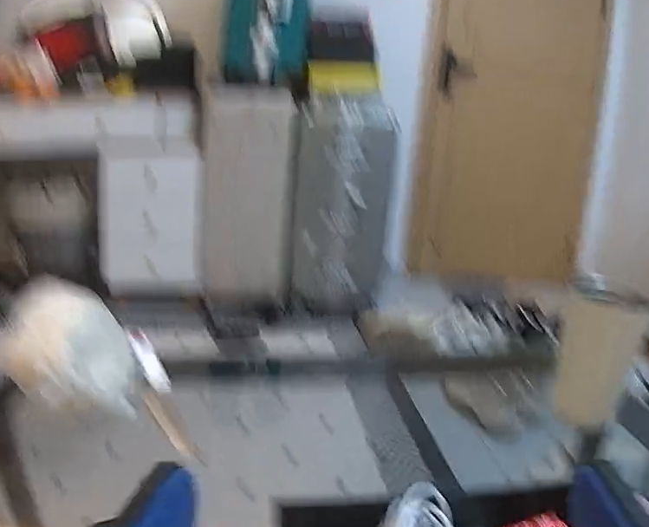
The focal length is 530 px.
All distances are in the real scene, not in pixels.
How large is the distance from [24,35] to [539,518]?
2.005 m

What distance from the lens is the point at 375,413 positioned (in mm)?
421

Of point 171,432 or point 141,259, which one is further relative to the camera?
point 141,259

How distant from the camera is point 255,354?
1.624 ft

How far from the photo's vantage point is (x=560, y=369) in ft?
1.434

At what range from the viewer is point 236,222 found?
172.8 centimetres

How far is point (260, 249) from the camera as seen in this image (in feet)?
5.798

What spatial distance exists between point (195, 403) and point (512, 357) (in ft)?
1.104

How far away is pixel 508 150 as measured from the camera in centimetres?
229.0

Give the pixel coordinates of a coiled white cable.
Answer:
(415, 525)

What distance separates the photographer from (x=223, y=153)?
1.643m

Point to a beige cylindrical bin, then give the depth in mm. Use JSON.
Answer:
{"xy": [597, 361], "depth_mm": 419}

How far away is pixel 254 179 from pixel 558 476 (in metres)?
1.461

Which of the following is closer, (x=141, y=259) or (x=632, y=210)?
(x=141, y=259)

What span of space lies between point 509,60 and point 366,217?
1069mm

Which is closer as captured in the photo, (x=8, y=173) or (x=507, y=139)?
(x=8, y=173)

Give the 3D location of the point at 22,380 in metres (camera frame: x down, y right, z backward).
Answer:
(0.084, -0.241, -0.365)

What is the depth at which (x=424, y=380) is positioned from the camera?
1.575ft

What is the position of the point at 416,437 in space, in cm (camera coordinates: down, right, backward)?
(13.4, 7.0, -39.2)
